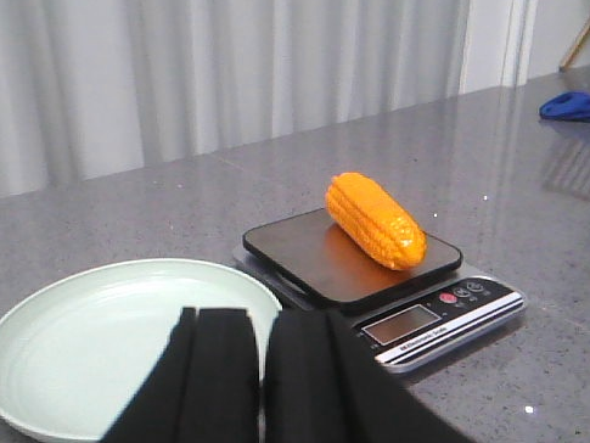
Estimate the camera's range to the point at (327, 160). Approx. 82.4 centimetres
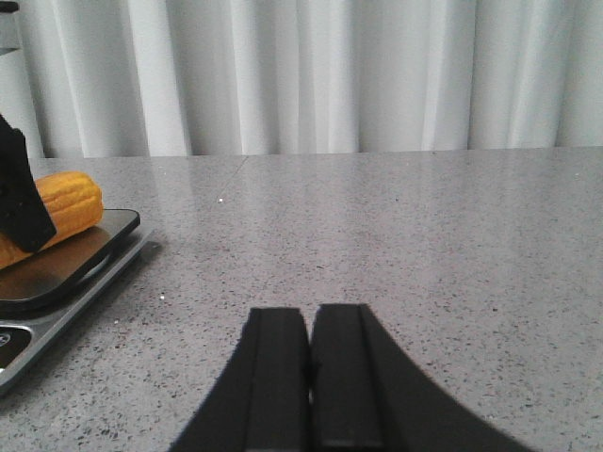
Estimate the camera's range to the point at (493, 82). Approx. 70.2 centimetres
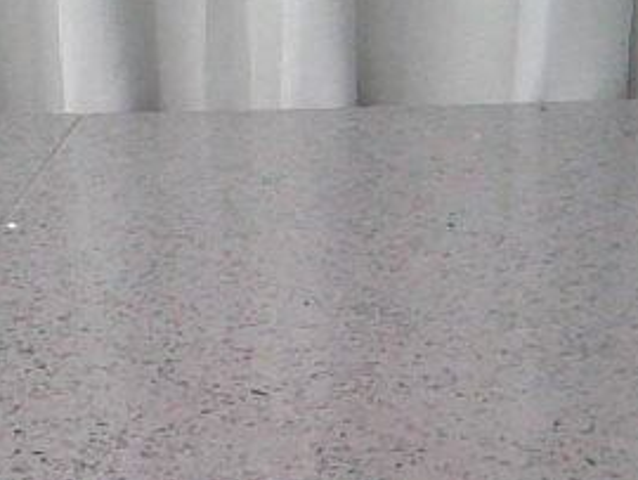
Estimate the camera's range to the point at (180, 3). Approx. 74.1 centimetres
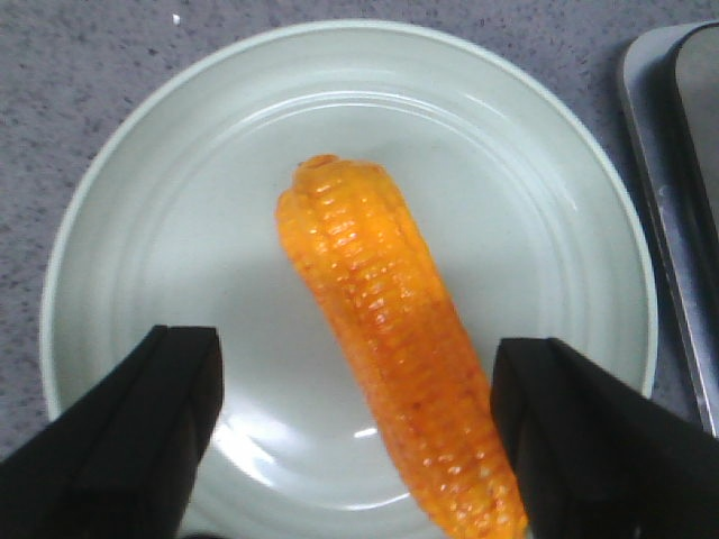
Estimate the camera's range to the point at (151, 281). Approx. 19.9 centimetres
